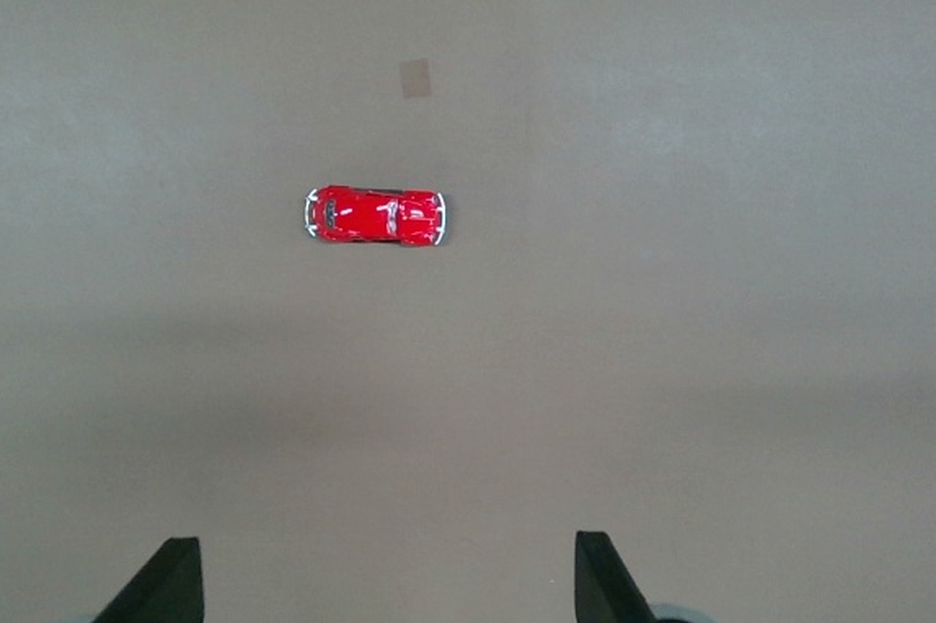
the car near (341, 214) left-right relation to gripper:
Left
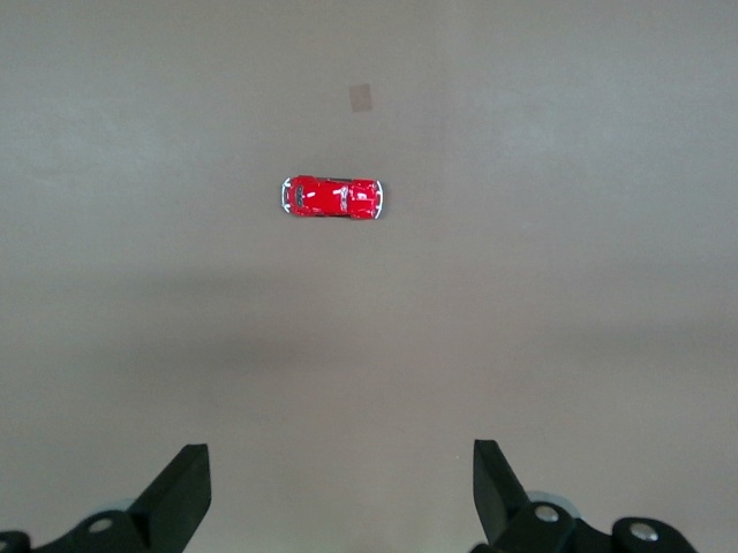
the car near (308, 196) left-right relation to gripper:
Left
